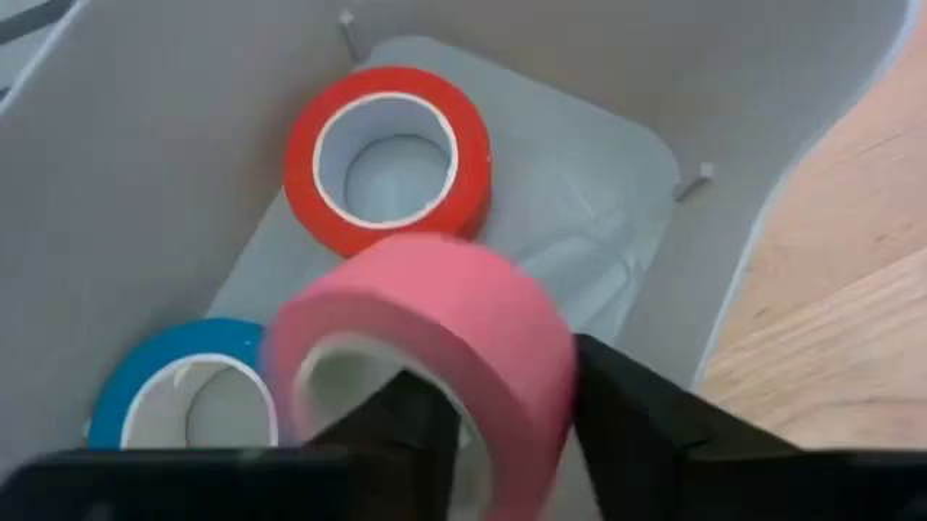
Say the depth of the red roll at (388, 151).
(a) 0.329 m
(b) 0.155 m
b
Say the depth of the blue roll at (175, 391).
(a) 0.284 m
(b) 0.066 m
(c) 0.137 m
(d) 0.590 m
c
Say the depth of the pink-red tape roll at (436, 348).
(a) 0.073 m
(b) 0.038 m
a
How far is the red roll at (388, 151) laterally from where the fingertips are?
(a) right: 0.036 m
(b) left: 0.036 m
b
Shift the hand to face the blue roll at (175, 391): how much over and up or down?
(a) right: 0.096 m; up: 0.026 m
(b) right: 0.096 m; down: 0.026 m
(c) left: 0.096 m; down: 0.026 m
(d) left: 0.096 m; up: 0.026 m
c
sideways offset the pink-red tape roll at (436, 348) vs gripper
Left: 0.015 m.
